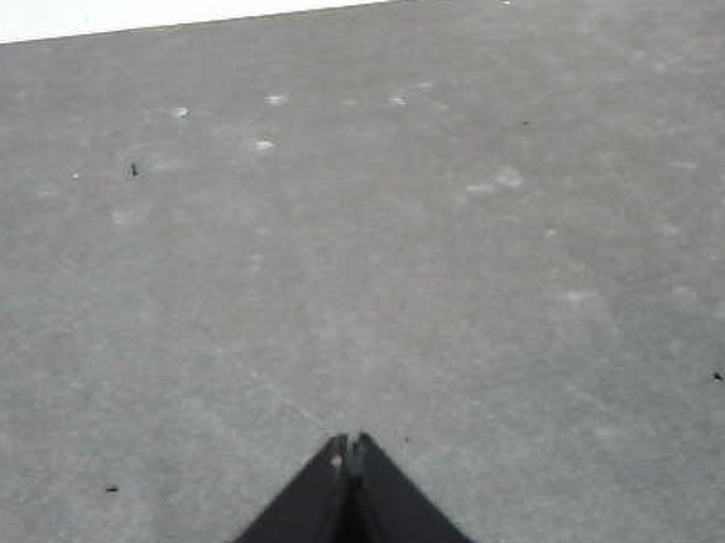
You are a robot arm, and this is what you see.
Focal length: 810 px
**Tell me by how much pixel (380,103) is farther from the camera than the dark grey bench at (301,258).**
~15.6 cm

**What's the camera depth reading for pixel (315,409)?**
~29.8 cm

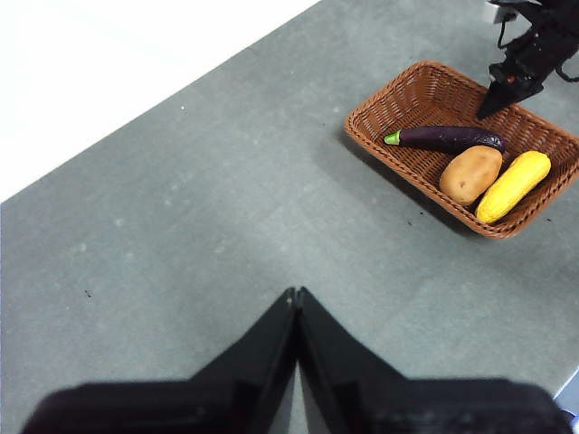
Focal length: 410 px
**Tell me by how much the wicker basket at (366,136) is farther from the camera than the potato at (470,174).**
~11.1 cm

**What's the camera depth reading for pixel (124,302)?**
~58.9 cm

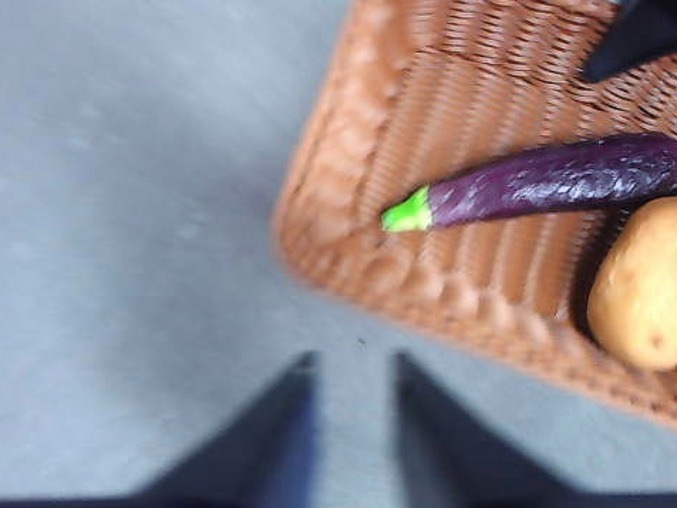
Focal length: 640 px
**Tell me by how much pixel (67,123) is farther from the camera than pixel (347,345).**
~11.2 cm

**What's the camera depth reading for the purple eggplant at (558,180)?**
~37.9 cm

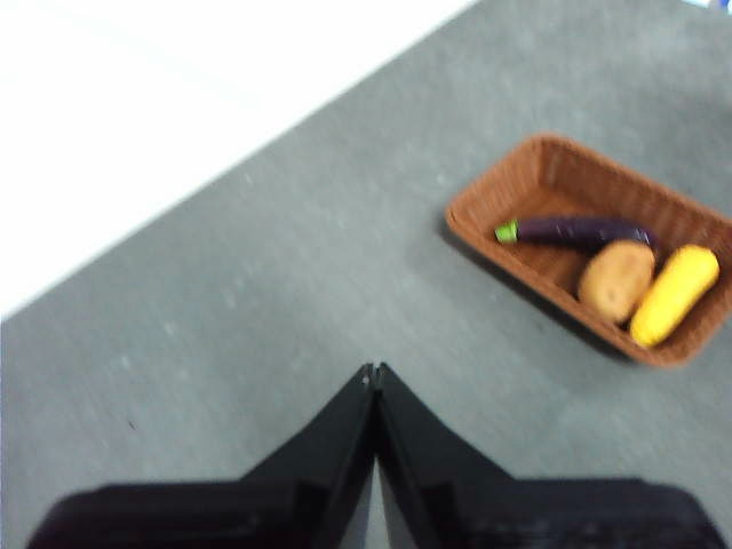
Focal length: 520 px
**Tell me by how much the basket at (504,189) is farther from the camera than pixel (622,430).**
~16.3 cm

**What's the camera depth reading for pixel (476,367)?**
~56.7 cm

